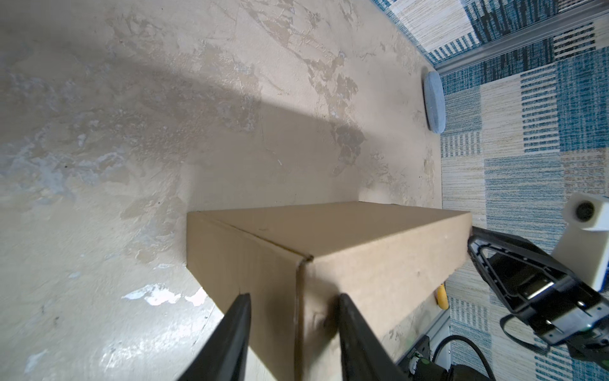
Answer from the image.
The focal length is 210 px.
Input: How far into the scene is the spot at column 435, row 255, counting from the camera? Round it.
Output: 17 cm.
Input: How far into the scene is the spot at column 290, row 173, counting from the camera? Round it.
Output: 29 cm.
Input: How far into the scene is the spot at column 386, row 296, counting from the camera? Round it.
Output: 12 cm.
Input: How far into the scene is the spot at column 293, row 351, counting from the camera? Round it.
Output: 8 cm.
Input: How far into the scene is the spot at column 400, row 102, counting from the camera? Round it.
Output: 51 cm.
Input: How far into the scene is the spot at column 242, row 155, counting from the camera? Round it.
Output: 24 cm.
